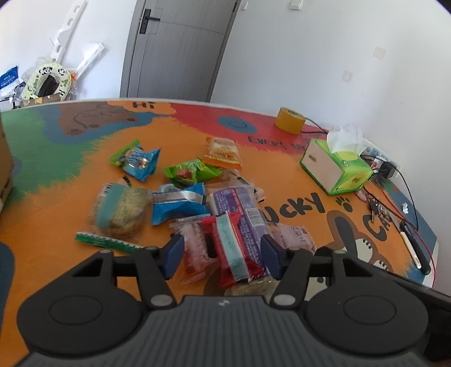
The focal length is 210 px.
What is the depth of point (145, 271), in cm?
7.6
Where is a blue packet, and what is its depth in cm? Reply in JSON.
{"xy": [178, 203], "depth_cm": 19.2}
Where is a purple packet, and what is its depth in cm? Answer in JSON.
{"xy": [240, 209], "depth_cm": 19.6}
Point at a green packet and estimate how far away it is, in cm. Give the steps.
Location: (192, 172)
Endpoints: (169, 179), (214, 166)
Apparent span = √((214 - 169)² + (179 - 166)²) = 47 px
Real span ≈ 5.6 cm
Distance = focal length × real span / apparent span = 210 × 5.6 / 47 = 25.0 cm
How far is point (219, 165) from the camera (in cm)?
25.4
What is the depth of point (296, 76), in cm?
96.1
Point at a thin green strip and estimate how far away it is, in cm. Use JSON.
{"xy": [106, 241], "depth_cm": 15.4}
